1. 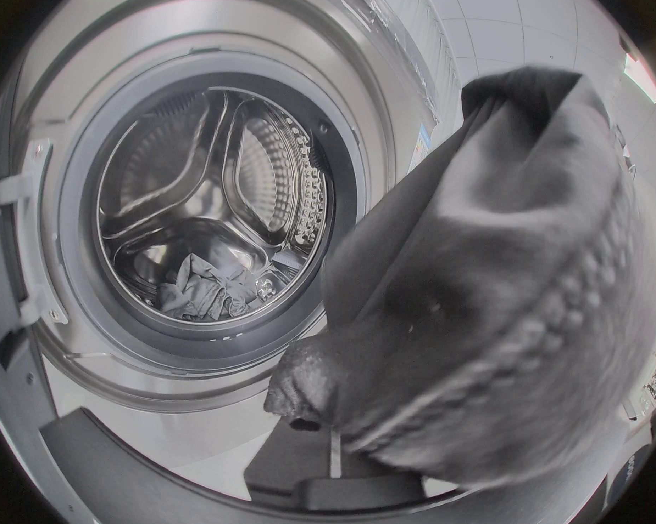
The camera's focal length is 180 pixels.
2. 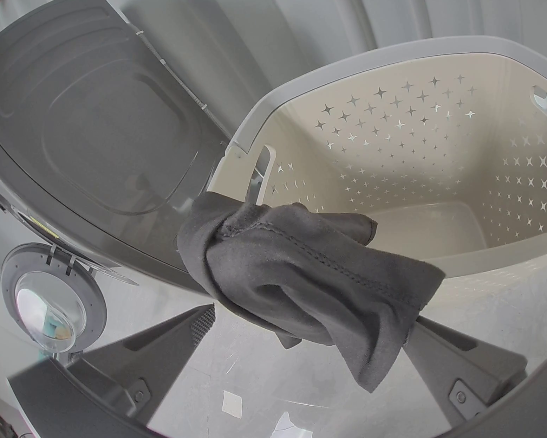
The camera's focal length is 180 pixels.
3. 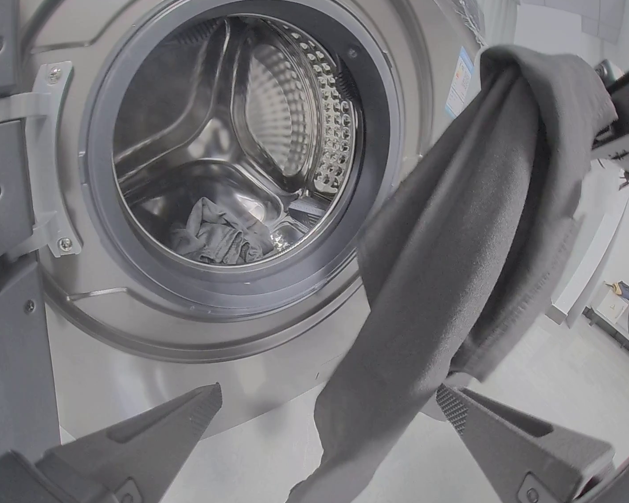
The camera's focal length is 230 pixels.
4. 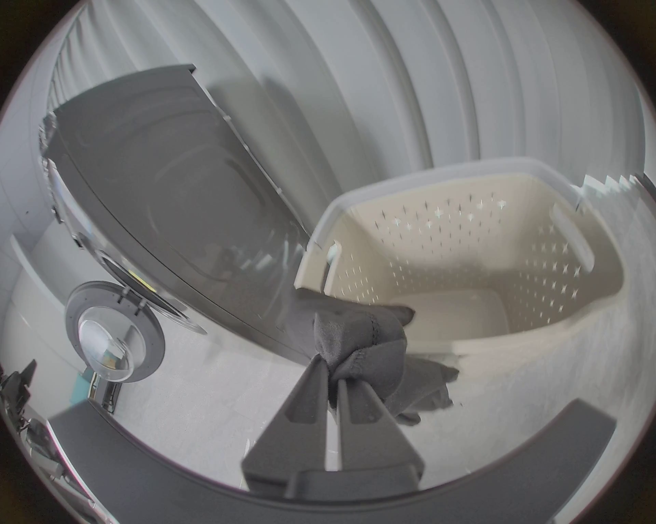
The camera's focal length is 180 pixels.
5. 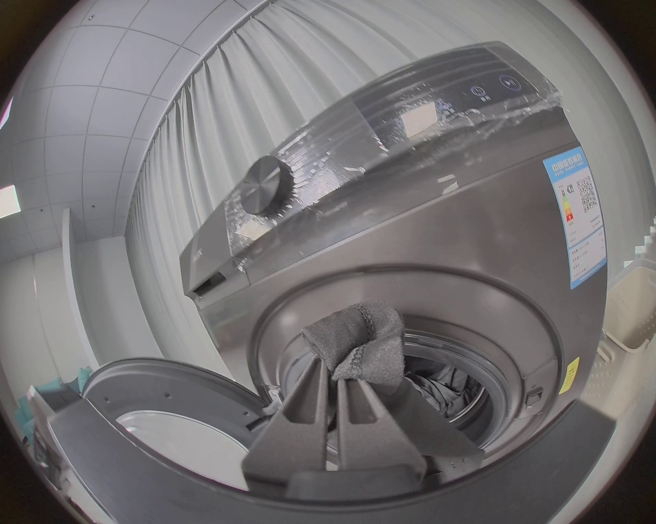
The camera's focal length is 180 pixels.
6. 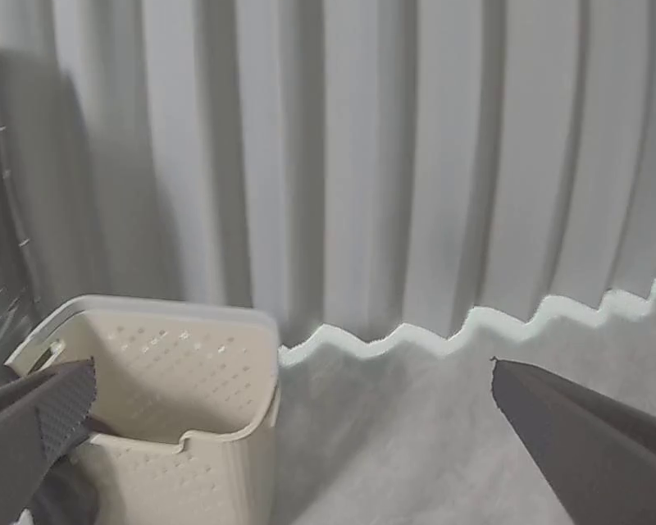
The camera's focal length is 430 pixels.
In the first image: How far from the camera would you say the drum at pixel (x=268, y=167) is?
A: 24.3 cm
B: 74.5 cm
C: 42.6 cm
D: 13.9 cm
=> C
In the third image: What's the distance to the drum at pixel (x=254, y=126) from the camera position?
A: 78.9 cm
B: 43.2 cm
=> B
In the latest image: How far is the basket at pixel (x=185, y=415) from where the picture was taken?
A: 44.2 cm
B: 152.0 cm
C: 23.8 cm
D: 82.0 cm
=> D
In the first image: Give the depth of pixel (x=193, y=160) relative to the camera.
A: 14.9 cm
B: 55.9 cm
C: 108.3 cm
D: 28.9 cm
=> D
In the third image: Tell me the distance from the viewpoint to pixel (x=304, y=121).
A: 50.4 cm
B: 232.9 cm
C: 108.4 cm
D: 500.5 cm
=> A
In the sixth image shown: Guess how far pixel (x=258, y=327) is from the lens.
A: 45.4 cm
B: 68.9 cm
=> B
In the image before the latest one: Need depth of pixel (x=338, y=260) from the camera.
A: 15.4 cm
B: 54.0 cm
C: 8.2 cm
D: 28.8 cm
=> A
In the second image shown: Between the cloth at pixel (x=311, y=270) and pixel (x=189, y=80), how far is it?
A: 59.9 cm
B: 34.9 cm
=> A
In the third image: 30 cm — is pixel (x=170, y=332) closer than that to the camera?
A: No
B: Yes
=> B
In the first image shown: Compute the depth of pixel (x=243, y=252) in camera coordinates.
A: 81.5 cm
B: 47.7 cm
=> B
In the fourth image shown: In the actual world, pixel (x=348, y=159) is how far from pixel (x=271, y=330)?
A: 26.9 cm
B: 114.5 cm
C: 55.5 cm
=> C
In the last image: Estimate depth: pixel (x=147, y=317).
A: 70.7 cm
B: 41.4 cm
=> A
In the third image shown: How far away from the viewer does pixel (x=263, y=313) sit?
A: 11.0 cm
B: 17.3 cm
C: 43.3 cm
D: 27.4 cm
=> D
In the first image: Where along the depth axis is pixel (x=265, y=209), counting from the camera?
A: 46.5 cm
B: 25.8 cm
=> A
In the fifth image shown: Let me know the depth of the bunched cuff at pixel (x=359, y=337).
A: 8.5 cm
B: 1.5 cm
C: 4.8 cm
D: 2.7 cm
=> A
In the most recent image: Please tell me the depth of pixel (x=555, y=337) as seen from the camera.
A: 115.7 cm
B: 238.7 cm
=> A
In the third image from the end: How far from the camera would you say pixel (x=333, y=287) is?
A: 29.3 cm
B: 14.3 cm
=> A
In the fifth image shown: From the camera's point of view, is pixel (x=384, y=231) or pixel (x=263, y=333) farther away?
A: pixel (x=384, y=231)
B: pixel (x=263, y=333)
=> B
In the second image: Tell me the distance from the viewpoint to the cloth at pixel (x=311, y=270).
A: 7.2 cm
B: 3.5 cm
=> A
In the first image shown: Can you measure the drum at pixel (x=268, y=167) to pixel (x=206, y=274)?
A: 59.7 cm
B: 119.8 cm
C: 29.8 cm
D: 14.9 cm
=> C
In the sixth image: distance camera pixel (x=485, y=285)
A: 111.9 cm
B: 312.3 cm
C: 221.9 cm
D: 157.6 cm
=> A
